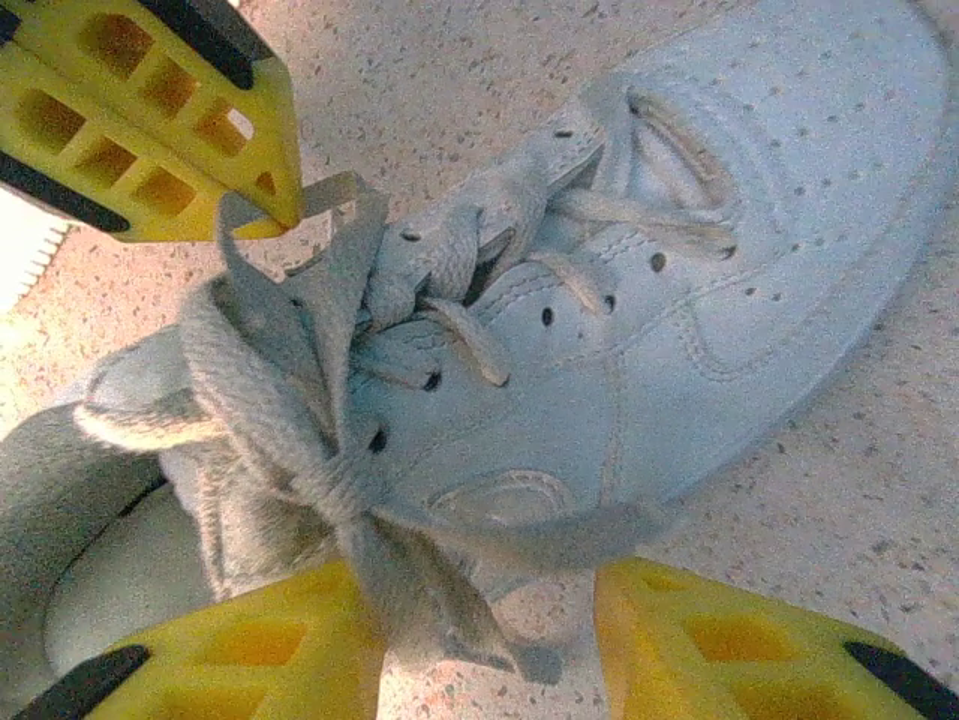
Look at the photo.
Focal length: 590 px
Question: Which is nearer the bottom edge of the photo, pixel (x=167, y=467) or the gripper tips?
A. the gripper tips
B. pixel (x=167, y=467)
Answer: A

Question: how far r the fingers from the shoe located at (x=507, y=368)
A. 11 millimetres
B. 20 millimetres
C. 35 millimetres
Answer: C

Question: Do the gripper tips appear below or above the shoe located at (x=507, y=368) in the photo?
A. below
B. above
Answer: A

